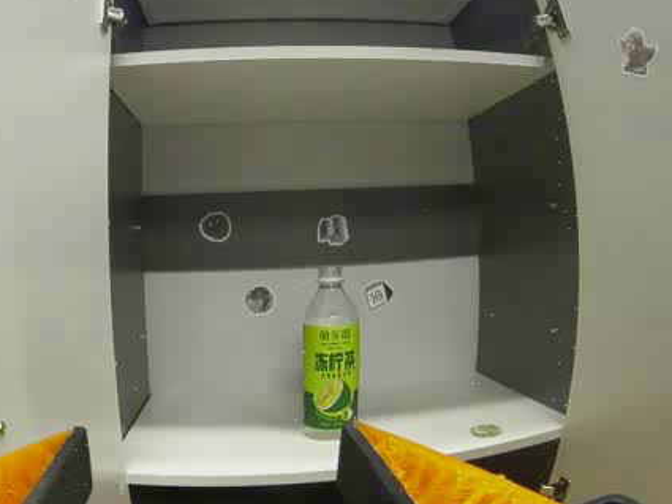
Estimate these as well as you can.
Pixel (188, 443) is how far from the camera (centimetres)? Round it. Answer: 50
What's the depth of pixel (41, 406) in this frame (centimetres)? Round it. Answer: 22
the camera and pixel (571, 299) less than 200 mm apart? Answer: no
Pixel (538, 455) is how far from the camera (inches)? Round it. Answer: 20
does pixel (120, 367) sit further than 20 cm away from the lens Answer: yes
